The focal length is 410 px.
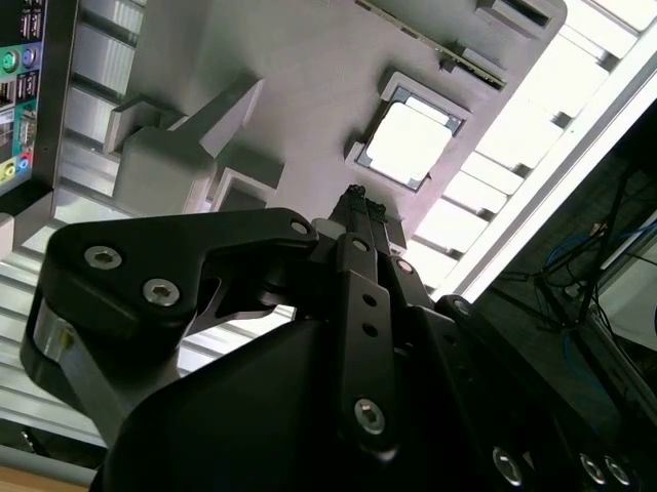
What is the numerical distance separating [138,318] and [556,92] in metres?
0.280

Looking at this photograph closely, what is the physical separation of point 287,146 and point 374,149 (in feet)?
0.192

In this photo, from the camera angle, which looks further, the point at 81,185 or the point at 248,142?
the point at 81,185

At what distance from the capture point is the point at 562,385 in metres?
1.583

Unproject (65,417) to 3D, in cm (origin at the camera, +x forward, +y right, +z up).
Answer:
(44.8, -29.1, -19.4)

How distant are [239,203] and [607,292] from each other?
1.287 metres

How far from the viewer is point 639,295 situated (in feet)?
3.922

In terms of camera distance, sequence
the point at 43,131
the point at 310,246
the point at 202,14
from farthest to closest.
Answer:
the point at 43,131, the point at 202,14, the point at 310,246

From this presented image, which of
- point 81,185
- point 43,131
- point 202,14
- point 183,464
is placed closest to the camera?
point 183,464

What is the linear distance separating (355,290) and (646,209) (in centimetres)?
143.2

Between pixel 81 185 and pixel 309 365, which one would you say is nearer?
pixel 309 365

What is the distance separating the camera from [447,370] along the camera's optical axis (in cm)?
8.1

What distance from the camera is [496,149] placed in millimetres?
277

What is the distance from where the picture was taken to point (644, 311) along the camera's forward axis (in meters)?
1.232

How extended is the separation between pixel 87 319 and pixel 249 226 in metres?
0.045

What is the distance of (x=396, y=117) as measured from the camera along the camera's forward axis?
24.6cm

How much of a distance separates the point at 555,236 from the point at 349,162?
1.207 metres

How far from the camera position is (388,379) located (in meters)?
0.073

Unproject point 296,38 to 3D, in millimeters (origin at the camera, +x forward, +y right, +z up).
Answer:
(238, -18, 121)

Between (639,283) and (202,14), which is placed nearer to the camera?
(202,14)

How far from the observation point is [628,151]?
110.2 centimetres

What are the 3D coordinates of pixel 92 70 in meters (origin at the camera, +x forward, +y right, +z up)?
(0.256, -0.149, 0.111)

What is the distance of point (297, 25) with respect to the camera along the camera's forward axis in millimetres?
234
